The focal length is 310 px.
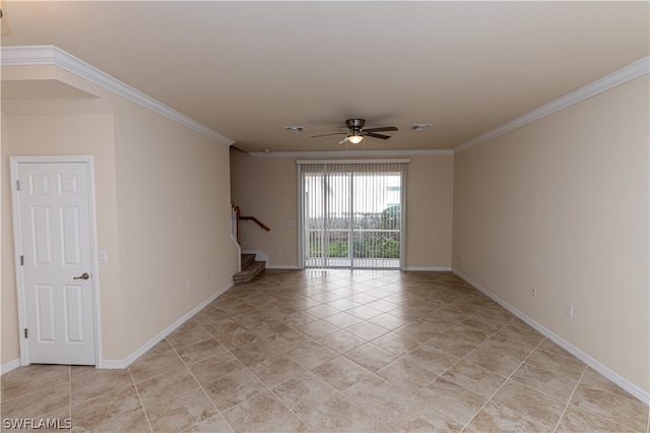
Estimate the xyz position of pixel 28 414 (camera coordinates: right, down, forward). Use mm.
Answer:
(-2309, 1541, 2406)

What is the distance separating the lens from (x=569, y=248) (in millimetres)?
3359

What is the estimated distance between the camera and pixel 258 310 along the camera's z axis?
4.66 meters

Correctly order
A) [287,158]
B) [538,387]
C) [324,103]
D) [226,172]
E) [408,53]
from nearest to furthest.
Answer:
[408,53], [538,387], [324,103], [226,172], [287,158]

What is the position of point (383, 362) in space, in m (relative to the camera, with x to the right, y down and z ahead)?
(0.60, 1.50, 3.17)

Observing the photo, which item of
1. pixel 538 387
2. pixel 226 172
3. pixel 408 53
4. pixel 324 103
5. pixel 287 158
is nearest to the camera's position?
pixel 408 53

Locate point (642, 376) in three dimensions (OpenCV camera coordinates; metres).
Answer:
(2.60, 1.31, 2.53)

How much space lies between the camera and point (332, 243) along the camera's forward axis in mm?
7289

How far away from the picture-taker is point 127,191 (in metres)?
3.12

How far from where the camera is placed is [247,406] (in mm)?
2510

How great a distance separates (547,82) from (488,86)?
1.71 feet

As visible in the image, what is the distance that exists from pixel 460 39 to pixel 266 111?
2348 mm

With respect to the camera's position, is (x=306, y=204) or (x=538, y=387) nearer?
(x=538, y=387)

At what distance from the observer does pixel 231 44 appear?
7.07 feet

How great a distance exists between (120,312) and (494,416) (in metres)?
3.45

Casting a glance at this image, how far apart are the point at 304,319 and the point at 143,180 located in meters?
2.67

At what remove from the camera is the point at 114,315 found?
306 cm

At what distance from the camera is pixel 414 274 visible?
22.2 feet

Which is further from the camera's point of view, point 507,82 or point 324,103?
point 324,103

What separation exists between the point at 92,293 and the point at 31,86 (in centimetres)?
189

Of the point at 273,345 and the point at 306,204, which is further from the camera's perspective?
the point at 306,204

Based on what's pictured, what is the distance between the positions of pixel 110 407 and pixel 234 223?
4174 mm

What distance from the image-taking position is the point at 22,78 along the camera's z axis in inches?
90.7
